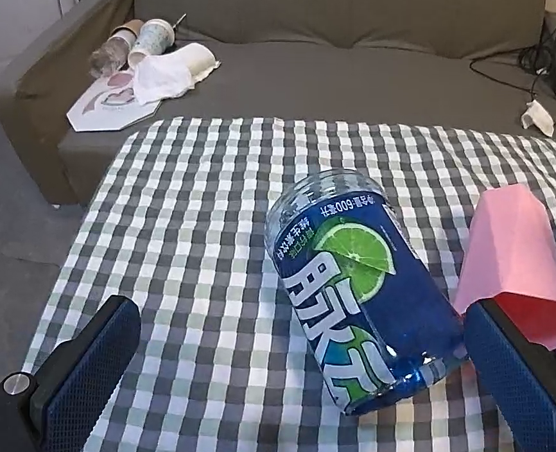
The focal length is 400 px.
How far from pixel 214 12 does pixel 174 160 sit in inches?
30.98

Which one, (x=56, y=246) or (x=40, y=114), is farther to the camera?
(x=56, y=246)

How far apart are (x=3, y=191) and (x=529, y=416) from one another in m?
1.33

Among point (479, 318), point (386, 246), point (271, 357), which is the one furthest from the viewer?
point (271, 357)

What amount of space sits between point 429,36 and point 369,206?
36.71 inches

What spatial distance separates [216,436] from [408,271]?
11.8 centimetres

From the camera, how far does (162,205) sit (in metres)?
0.27

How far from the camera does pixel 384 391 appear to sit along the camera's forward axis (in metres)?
0.13

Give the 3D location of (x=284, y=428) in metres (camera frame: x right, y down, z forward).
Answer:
(0.002, 0.098, 0.173)

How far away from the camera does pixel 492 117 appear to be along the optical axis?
71.6 cm

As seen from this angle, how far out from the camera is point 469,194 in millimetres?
274

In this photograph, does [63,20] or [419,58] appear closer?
[63,20]

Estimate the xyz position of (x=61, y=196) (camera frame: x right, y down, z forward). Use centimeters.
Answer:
(-49.2, -5.7, 80.1)

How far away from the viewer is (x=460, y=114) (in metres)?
0.72

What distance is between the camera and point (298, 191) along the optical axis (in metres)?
0.20

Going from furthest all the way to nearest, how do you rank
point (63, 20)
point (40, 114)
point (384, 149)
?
point (63, 20), point (40, 114), point (384, 149)

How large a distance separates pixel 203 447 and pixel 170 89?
0.71 meters

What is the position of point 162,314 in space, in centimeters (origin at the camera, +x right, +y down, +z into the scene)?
(-6.5, 5.1, 21.5)

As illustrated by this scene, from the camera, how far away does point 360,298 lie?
151mm

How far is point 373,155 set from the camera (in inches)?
12.23

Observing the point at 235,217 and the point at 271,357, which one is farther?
the point at 235,217

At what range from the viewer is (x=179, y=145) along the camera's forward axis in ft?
1.04

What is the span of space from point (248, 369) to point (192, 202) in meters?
0.13
